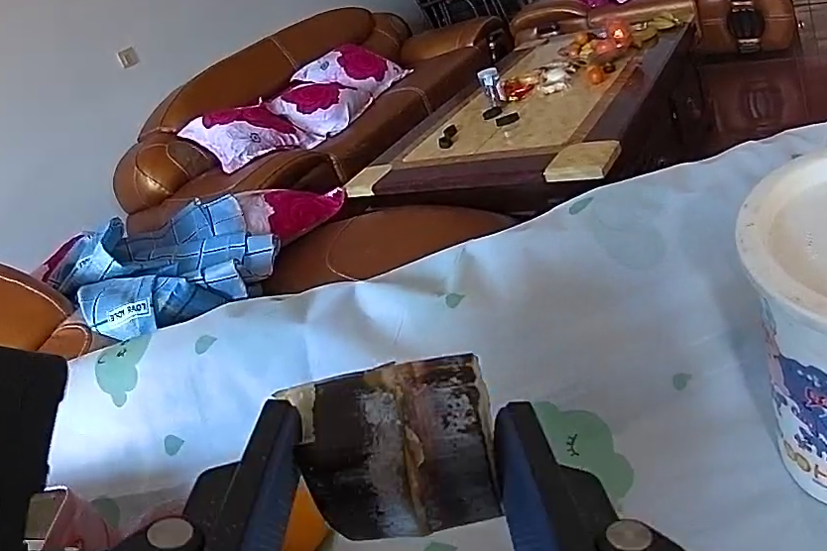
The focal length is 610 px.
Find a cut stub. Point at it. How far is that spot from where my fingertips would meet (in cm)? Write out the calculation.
Where the fingertips would meet: pixel (399, 428), depth ≈ 12.9 cm
Cut stub: pixel (395, 447), depth ≈ 10.5 cm
Forward = object depth − fingertip depth = 10.5 − 12.9 = -2.4 cm
Right of the fingertips ≈ -0.1 cm
Down from the fingertips ≈ -0.3 cm
Distance = √(forward² + right² + down²) = √((-2.4)² + (-0.1)² + (-0.3)²) = 2.4 cm
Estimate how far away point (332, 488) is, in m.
0.11
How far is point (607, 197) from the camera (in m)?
0.28
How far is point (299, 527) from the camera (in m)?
0.24
